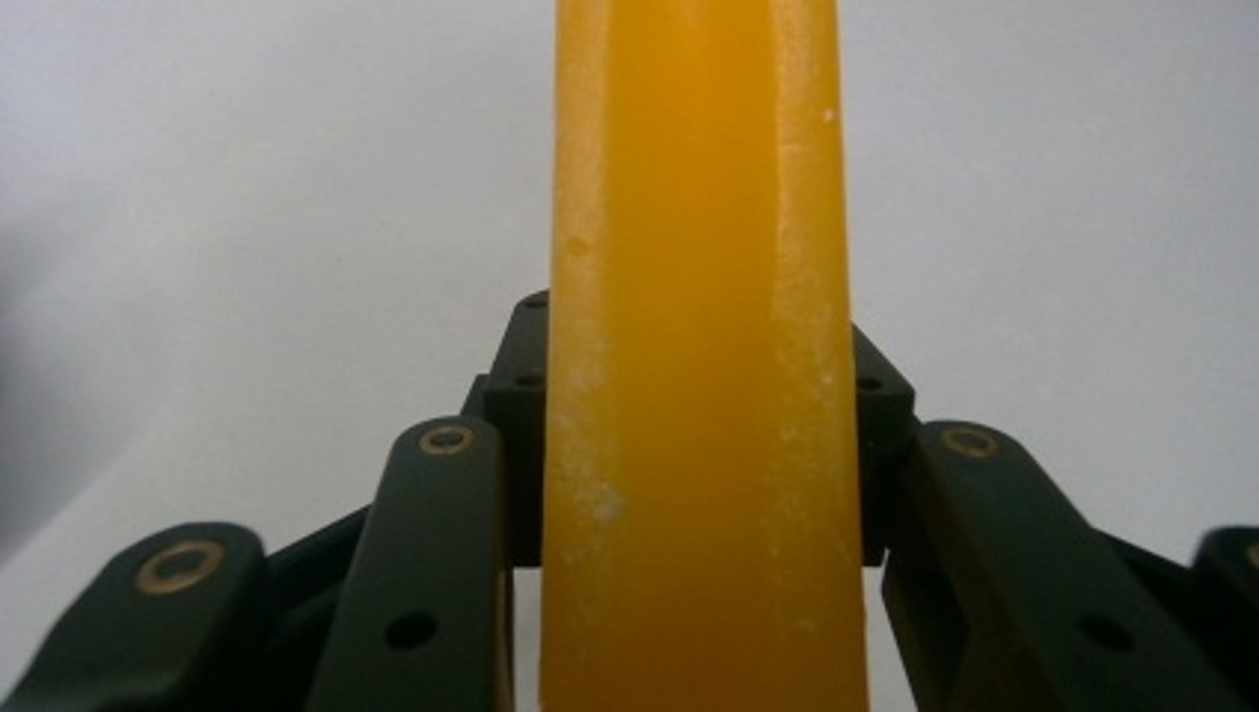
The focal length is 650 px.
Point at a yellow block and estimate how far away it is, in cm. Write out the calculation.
Position in the image: (705, 615)
Edge pixels: (553, 356), (850, 356)
Size in pixels = 850 - 553 = 297 px
Physical size ≈ 3.4 cm
Depth = focal length × physical size / size in pixels = 650 × 3.4 / 297 = 7.4 cm
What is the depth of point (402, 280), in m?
0.179
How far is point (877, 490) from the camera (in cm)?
8.3
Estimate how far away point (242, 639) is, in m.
0.057
